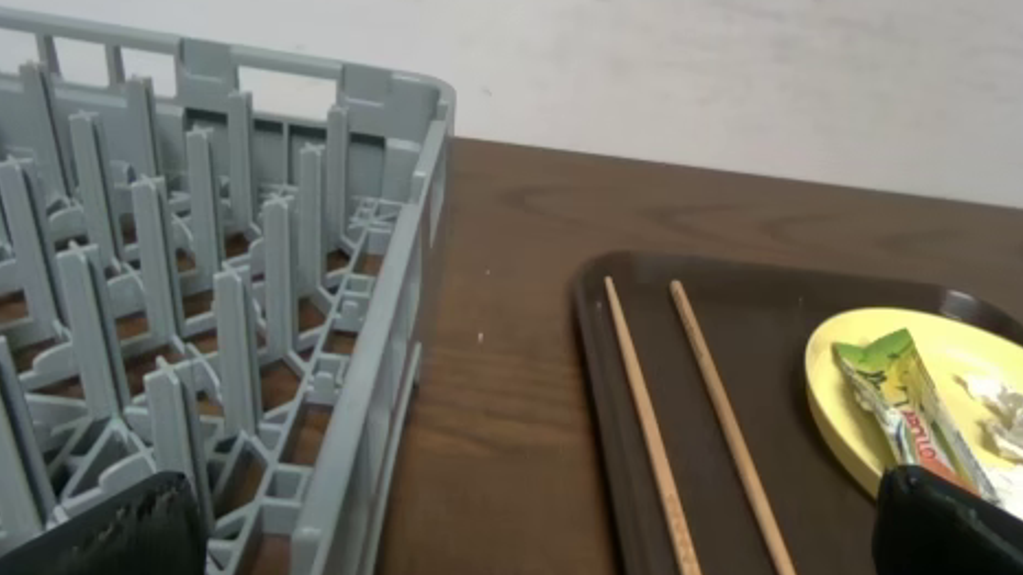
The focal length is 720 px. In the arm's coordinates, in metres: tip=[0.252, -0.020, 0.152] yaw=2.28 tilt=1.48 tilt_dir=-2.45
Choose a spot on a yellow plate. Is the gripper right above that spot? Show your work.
Yellow plate: at (960, 352)
Going straight down, the gripper lands: below the image
Gap right in the image ≈ 0.293 m
Gap up in the image ≈ 0.272 m
Image right, in the arm's axes = (cos(yaw), sin(yaw)) = (cos(2.28), sin(2.28)) = (-0.651, 0.759)
Image up, in the arm's axes = (-sin(yaw), cos(yaw)) = (-0.759, -0.651)
Move = gap right · image right + gap up · image up = 0.293 · (-0.651, 0.759) + 0.272 · (-0.759, -0.651) = (-0.397, 0.045) m
Goal = tip + move = (0.252, -0.020) + (-0.397, 0.045) = (-0.145, 0.025) m
Length of the move = √((-0.397)² + 0.045²) = 0.400 m
Lined up (within 0.02 m)? 0.400 ≥ 0.02, so no
